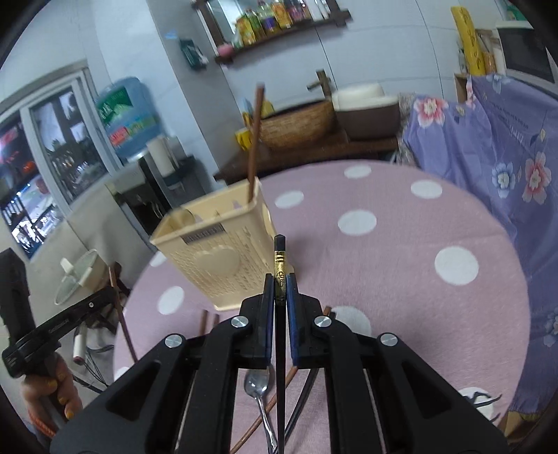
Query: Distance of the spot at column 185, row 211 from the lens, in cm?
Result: 27.2 centimeters
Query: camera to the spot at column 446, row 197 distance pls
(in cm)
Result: 31.8 centimeters
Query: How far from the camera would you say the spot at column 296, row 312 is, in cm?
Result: 8.2 centimeters
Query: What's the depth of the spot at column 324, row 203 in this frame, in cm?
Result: 44.4 centimeters
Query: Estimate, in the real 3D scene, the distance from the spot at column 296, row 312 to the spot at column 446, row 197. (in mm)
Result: 402 millimeters
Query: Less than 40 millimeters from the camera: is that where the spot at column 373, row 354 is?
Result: No
